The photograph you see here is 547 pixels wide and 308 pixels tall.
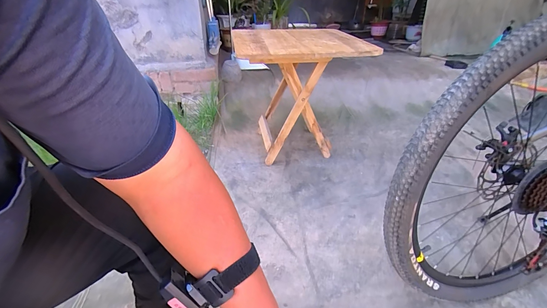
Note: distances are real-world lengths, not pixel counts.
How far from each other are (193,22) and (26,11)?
1.62 meters

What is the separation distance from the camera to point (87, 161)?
7.98 inches

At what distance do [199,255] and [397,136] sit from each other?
1.25 m

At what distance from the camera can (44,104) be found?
0.511 ft

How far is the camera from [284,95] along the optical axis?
175.6 cm

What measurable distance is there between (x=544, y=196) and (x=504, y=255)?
348mm

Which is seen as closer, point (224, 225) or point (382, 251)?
point (224, 225)

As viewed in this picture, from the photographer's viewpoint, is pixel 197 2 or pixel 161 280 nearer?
pixel 161 280

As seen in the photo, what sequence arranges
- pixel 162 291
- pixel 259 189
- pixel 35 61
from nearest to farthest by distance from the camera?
pixel 35 61 → pixel 162 291 → pixel 259 189

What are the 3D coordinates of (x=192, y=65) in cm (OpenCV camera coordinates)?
(-48.4, -53.3, 156.5)

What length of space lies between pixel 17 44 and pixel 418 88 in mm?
1831

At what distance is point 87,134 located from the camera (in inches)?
7.11

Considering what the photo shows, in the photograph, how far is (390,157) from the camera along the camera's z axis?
3.782ft

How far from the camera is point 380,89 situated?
1715 mm

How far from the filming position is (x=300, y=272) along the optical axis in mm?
733

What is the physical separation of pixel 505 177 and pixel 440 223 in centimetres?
34.5

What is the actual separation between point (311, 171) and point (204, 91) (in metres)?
0.87

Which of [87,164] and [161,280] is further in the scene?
[161,280]

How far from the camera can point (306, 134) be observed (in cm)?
138.5

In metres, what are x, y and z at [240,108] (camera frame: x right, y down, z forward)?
(-0.214, -0.290, 1.679)

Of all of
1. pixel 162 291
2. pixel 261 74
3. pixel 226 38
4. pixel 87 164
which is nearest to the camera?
pixel 87 164

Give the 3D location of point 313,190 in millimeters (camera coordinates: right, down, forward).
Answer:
(156, 142, 1014)

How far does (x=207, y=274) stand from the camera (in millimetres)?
273
